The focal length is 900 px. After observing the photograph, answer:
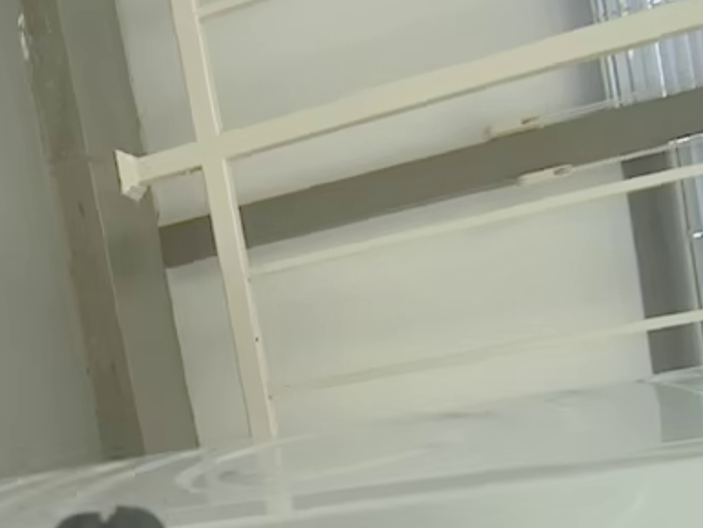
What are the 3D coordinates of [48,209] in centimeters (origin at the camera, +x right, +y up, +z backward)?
(-41.4, 7.9, -119.4)

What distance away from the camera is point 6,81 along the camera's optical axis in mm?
1150

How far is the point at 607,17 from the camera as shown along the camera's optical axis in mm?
1196

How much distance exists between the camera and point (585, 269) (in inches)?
50.37

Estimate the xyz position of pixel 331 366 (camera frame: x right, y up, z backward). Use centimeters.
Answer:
(-2.9, -14.7, -128.8)

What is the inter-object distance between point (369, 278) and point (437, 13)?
34.7 centimetres

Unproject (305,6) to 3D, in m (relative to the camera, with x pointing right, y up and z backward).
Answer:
(-0.062, 0.319, -1.177)

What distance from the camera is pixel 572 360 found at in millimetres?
1283

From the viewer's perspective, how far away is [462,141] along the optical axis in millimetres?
1258

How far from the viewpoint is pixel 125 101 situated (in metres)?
1.236

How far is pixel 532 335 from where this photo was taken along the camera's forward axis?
4.212ft

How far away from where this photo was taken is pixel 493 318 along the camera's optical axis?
1.283 metres

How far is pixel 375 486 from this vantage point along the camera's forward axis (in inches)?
19.11
